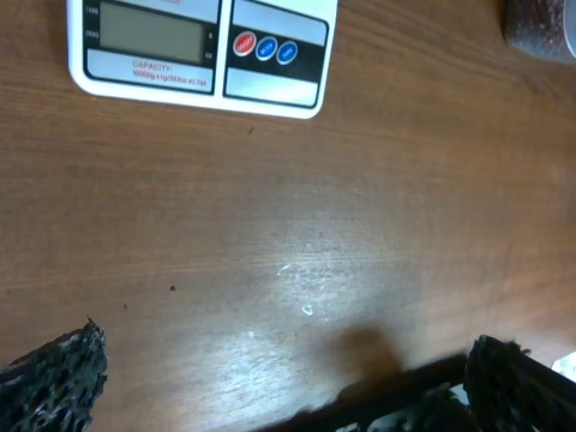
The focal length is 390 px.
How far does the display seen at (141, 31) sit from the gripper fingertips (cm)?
About 18.3 centimetres
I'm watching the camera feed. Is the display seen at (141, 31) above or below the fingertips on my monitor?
Above
